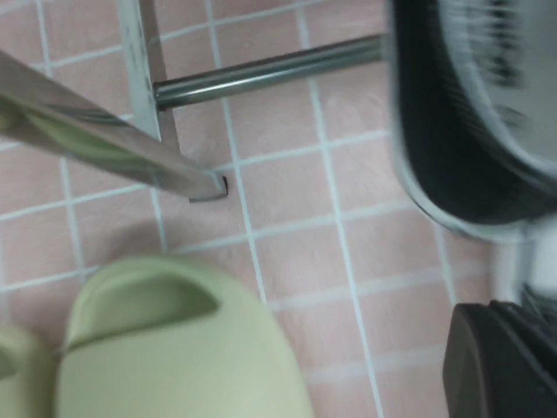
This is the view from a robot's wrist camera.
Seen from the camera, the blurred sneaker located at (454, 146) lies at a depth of 164 millimetres.
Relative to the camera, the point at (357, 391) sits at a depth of 268 millimetres.
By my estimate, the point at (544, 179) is 148 millimetres from the camera.
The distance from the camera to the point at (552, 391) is 86 millimetres.
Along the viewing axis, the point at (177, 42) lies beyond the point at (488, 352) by 202 millimetres.
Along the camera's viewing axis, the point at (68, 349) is 258 millimetres out.
